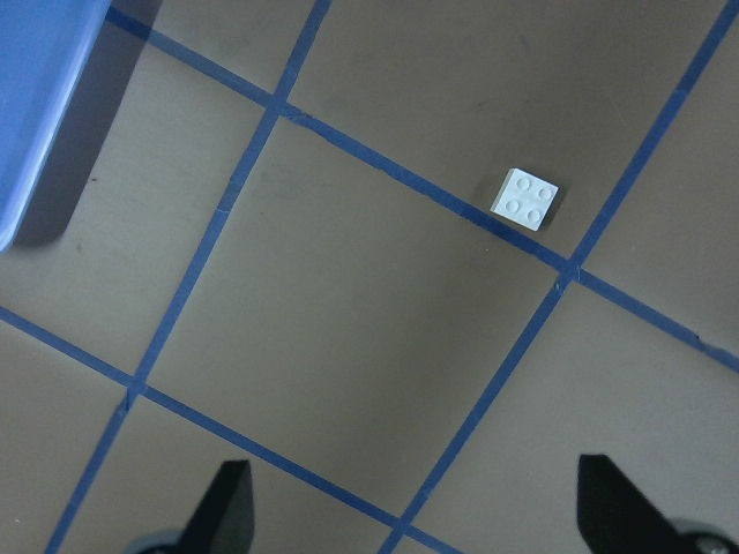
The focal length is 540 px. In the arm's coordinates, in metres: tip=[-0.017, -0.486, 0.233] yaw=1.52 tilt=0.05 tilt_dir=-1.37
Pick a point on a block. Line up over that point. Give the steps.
Block: pixel (524, 199)
Where the gripper would land: (404, 315)
Offset right in the image ≈ 0.081 m
Offset up in the image ≈ 0.082 m
Image right, in the arm's axes = (cos(yaw), sin(yaw)) = (cos(1.52), sin(1.52)) = (0.051, 0.999)
Image up, in the arm's axes = (-sin(yaw), cos(yaw)) = (-0.999, 0.051)
Move = offset right · image right + offset up · image up = 0.081 · (0.051, 0.999) + 0.082 · (-0.999, 0.051) = (-0.078, 0.085) m
Target = tip + move = (-0.017, -0.486) + (-0.078, 0.085) = (-0.095, -0.401) m
Length of the move = √((-0.078)² + 0.085²) = 0.115 m
Already lined up (within 0.02 m)? 0.115 ≥ 0.02, so no
